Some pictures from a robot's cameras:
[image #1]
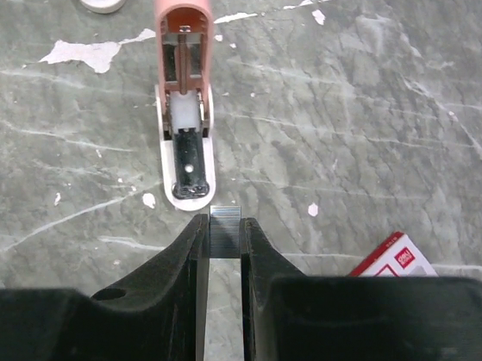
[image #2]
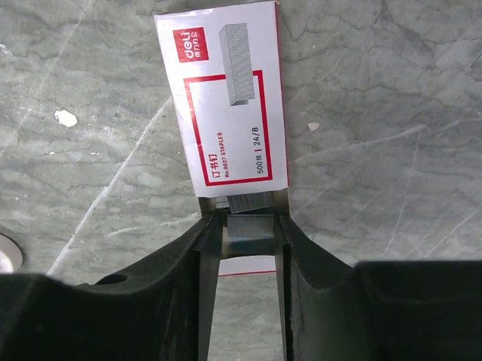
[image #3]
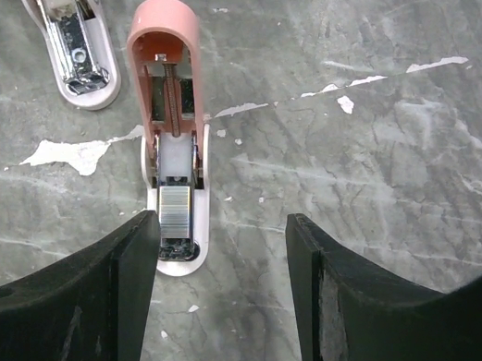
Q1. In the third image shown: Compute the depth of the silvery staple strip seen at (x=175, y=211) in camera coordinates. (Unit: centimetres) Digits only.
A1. 16.3

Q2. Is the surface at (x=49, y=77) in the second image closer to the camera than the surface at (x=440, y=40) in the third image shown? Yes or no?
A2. yes

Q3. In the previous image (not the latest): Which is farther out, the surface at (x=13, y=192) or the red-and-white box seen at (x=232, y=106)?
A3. surface at (x=13, y=192)

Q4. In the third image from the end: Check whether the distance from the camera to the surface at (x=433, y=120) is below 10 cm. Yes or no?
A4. no

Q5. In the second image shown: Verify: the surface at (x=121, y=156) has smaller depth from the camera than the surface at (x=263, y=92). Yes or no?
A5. no

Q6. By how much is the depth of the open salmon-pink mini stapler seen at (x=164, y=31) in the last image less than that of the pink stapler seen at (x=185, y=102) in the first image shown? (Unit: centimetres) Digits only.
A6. 6.5

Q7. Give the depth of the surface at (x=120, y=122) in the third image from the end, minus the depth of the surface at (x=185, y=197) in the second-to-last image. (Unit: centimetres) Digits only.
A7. 4.9

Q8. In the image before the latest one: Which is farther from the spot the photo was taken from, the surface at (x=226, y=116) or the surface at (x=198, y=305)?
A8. surface at (x=226, y=116)

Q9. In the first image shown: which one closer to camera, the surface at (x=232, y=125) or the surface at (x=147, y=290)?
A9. surface at (x=147, y=290)

